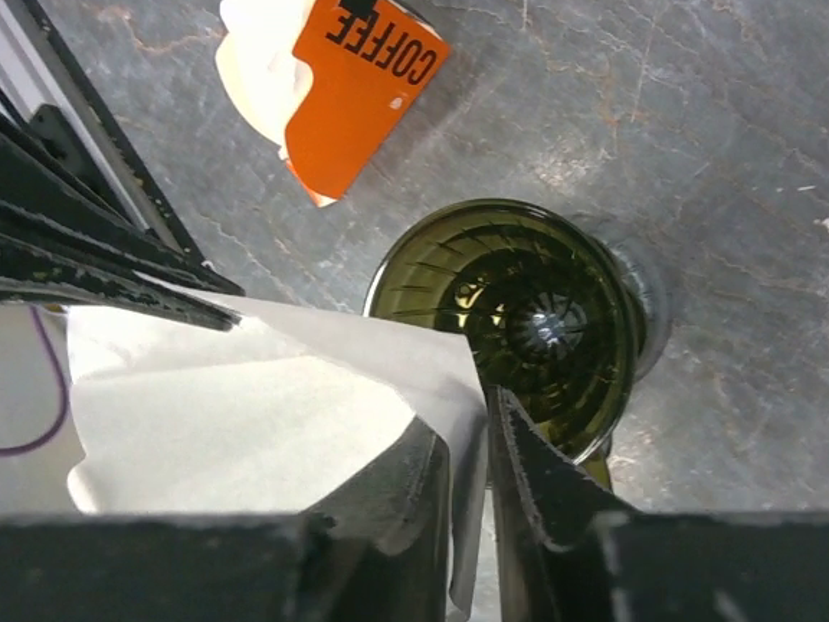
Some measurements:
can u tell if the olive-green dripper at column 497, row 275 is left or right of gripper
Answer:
right
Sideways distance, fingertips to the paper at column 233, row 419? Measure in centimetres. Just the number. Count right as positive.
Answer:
-6.6
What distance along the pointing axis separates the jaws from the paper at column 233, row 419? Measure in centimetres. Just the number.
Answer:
0.8
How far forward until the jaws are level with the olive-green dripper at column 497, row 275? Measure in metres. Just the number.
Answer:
0.112
